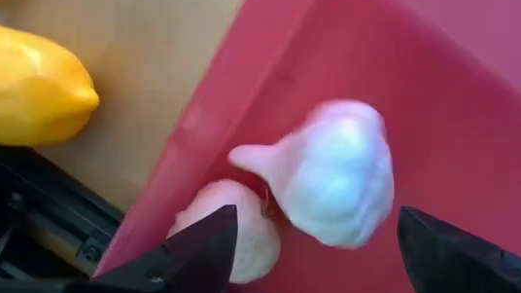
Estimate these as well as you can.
Prompt: does the gripper's pointing line pass within 2 inches of the yellow lemon at pixel (30, 94)
Response: No.

Prompt: How far does the yellow lemon at pixel (30, 94) lie from the point of view of this shot? Say it as you would aloud.
Response: Five inches.

